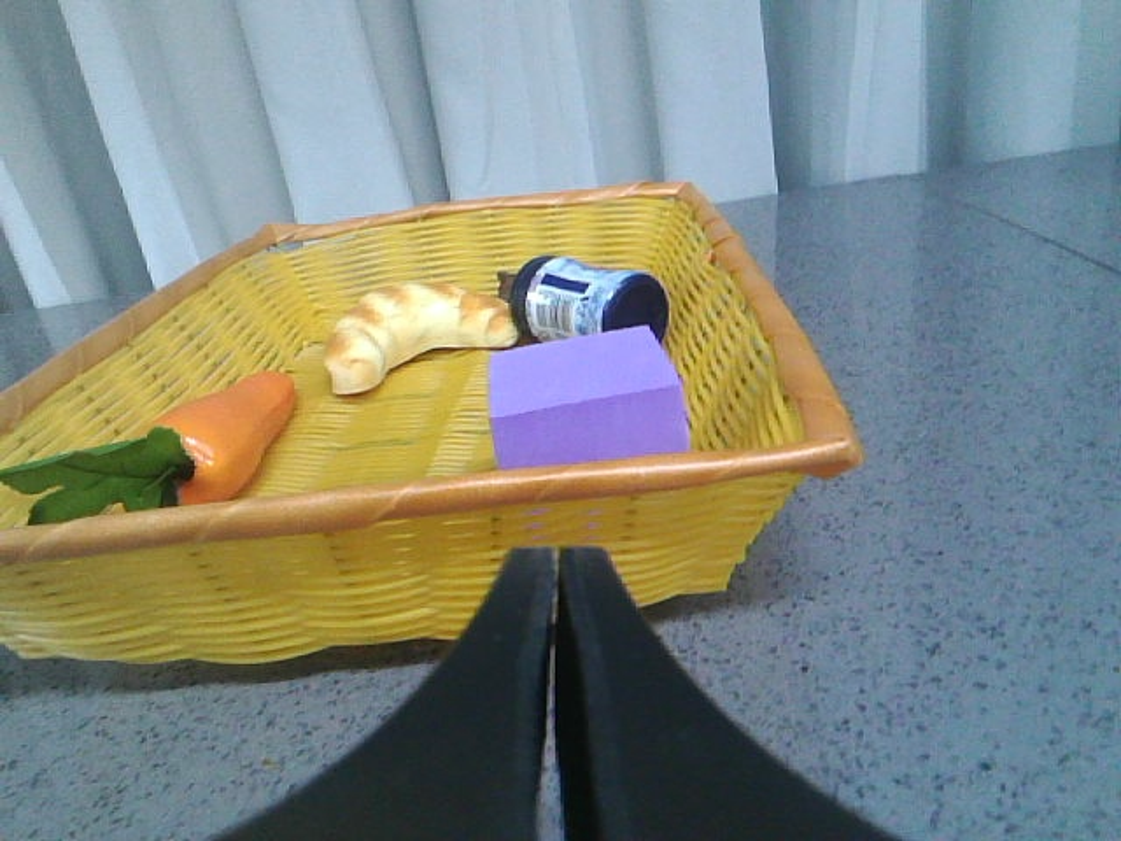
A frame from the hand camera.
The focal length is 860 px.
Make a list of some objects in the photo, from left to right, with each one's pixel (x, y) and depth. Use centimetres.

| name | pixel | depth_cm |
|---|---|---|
| orange carrot | [226, 433] | 35.2 |
| yellow basket | [387, 514] | 21.3 |
| croissant | [389, 326] | 46.6 |
| dark blue can | [550, 296] | 44.7 |
| purple box | [613, 395] | 26.2 |

